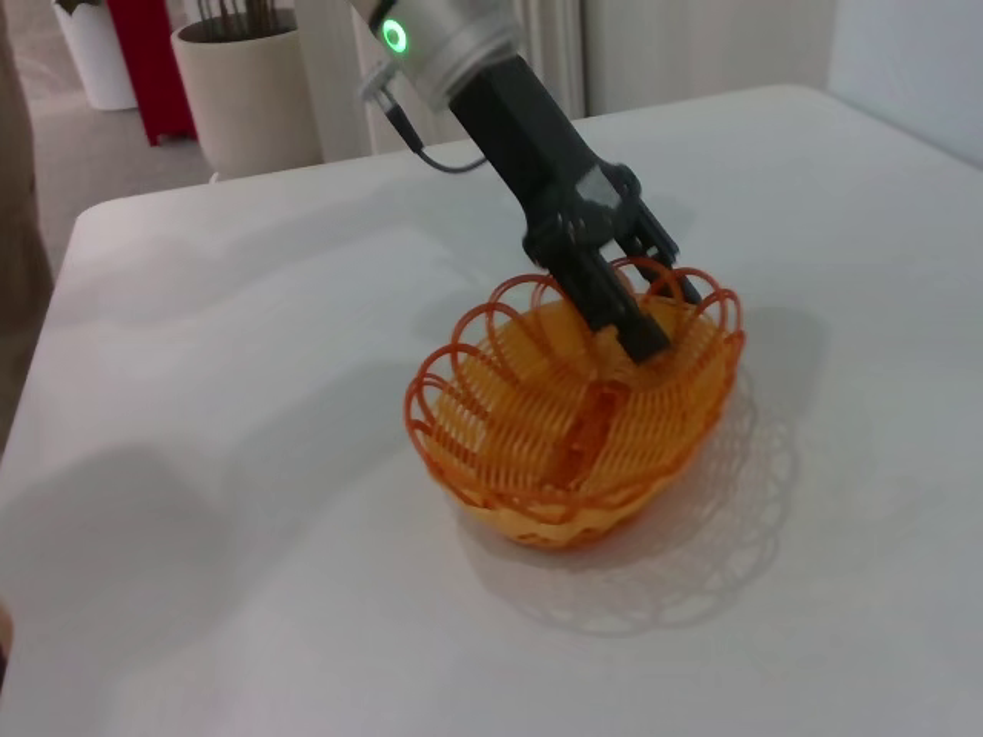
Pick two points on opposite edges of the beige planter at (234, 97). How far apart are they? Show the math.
Actual size ≈ 23.2 cm
Opposite edges: (191, 106), (306, 83)
Size in the image = √((306 - 191)² + (106 - 83)²) = 117 px
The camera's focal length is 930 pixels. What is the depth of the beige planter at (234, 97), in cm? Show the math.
Distance = focal length · actual size / size in the image = 930 · 23.2 / 117 = 184.4 cm
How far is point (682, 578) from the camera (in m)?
0.324
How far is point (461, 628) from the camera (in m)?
0.315
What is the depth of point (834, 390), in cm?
41.1
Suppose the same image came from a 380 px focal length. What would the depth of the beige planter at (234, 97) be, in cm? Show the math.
Distance = focal length · actual size / size in the image = 380 · 23.2 / 117 = 75.4 cm
